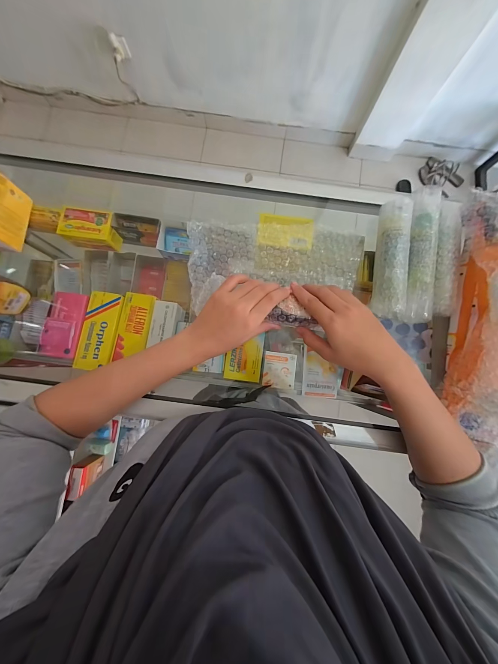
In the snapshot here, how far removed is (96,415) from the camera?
1.017 feet

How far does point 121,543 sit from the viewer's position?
0.530 ft

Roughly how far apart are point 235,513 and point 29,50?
2156 millimetres

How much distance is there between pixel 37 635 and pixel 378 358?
32.2cm

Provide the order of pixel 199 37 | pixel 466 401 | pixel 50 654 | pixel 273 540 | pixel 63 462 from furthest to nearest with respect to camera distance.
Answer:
pixel 199 37, pixel 466 401, pixel 63 462, pixel 273 540, pixel 50 654

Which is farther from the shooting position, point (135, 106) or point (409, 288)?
point (135, 106)

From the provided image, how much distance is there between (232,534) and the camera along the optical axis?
177 mm

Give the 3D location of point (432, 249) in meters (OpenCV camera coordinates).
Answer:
(0.258, -0.117, 0.350)

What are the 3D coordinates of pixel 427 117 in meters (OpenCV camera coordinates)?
(0.922, -1.105, 1.281)

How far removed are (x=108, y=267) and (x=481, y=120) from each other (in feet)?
6.415

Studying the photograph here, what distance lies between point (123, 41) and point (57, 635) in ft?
6.201

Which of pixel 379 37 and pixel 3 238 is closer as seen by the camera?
pixel 3 238

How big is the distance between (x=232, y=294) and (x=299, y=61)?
4.986 ft

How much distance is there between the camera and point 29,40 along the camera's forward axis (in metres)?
1.215

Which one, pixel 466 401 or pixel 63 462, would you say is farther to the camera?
pixel 466 401

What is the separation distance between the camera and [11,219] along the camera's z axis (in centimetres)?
34.6

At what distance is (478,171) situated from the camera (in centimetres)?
151.3

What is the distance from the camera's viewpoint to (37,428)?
0.891ft

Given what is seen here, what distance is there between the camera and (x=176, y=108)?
1409 mm

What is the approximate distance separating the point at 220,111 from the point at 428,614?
1913 millimetres

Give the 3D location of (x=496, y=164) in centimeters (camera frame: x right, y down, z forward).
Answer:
(141.6, -95.9, 142.4)

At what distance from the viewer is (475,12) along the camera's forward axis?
910mm

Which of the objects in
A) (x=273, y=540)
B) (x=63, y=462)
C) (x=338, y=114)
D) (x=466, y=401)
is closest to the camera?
(x=273, y=540)
